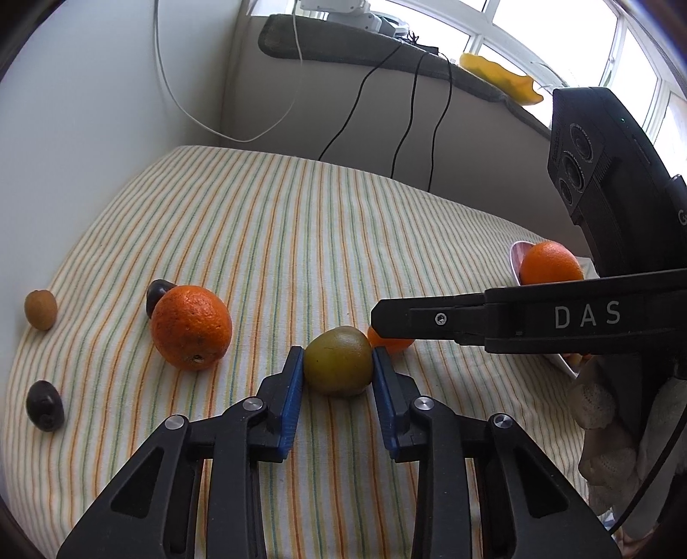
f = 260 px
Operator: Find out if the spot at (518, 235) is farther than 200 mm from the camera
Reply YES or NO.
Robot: YES
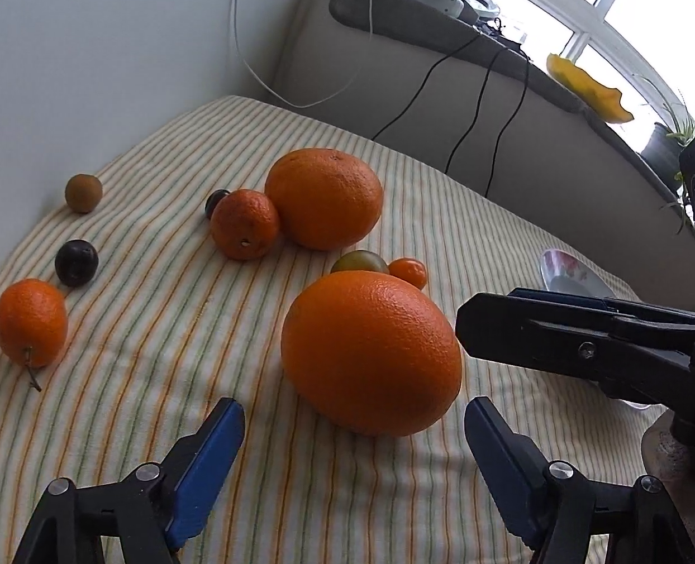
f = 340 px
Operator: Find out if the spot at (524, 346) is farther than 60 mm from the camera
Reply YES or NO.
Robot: YES
